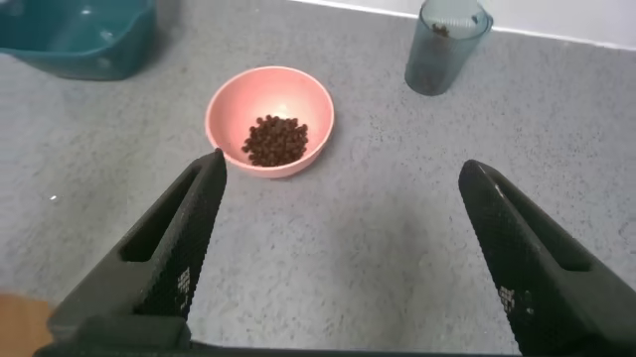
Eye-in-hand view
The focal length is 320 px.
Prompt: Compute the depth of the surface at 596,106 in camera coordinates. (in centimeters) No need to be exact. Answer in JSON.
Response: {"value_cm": 47}

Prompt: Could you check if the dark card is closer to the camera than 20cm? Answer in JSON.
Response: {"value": null}

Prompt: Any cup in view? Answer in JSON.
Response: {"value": true}

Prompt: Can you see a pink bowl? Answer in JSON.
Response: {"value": true}

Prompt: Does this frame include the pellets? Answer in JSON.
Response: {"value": true}

